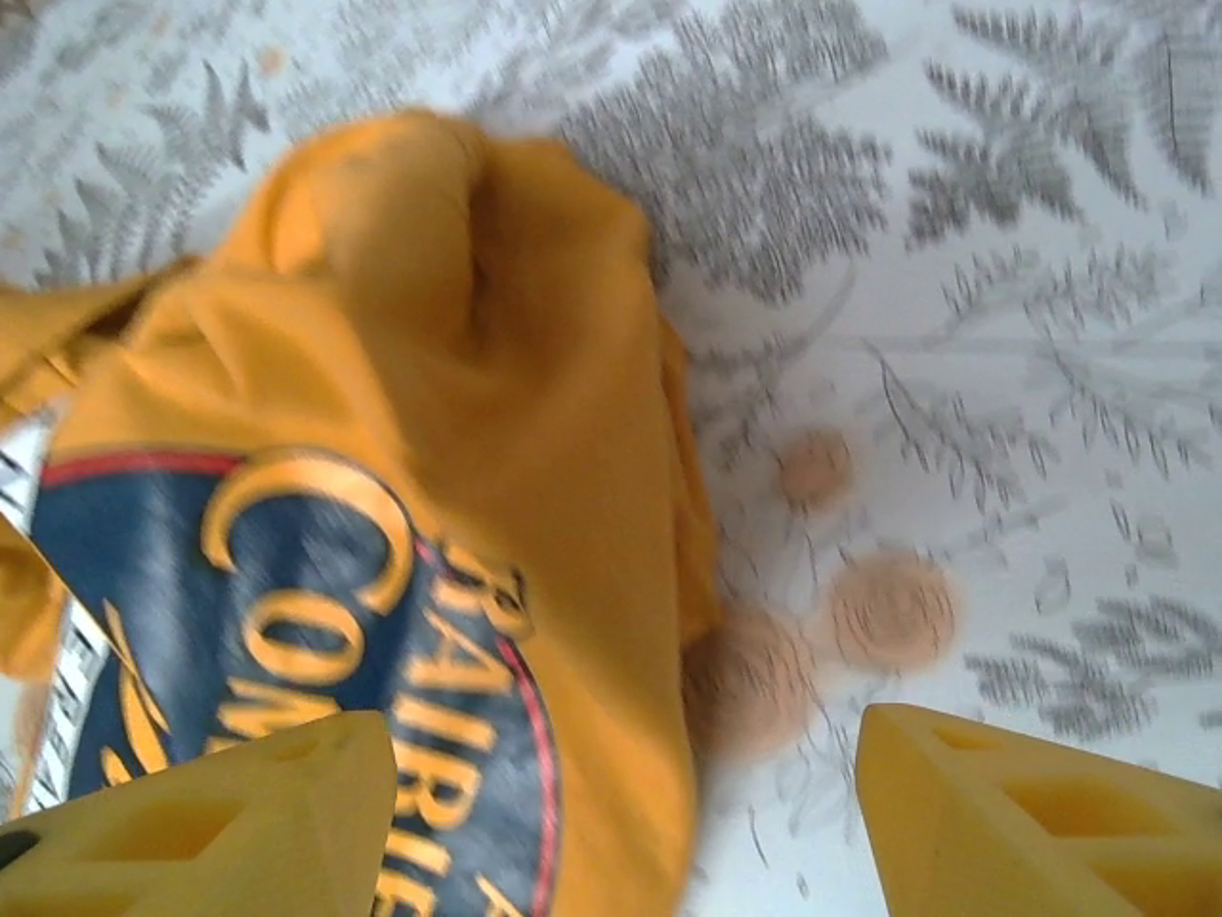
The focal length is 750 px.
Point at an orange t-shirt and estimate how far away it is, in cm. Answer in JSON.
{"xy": [316, 549], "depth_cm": 15.2}
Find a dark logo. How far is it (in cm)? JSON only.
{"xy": [270, 593], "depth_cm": 15.0}
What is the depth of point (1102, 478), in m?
0.163
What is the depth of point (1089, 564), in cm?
16.0
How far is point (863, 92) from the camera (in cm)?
20.9
